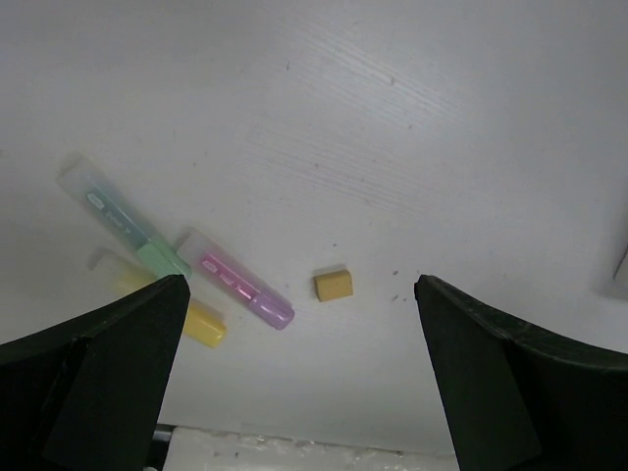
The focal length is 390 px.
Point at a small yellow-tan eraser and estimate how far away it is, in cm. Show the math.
Pixel: (335, 285)
Edge pixels: (315, 289), (351, 282)
Size in pixels = sqrt((351 - 315)^2 + (289 - 282)^2) = 37 px
Actual size: about 3.3 cm
Depth = focal length * actual size / size in pixels = 390 * 3.3 / 37 = 34.8 cm
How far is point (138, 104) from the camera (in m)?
0.277
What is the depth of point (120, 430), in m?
0.099
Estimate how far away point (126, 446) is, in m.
0.102
